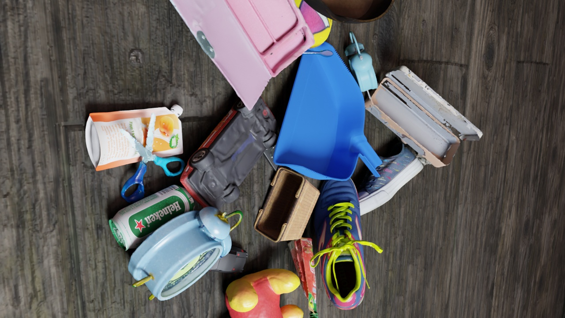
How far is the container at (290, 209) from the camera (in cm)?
66.9
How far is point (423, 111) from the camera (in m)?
0.76
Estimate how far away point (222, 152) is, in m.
0.55
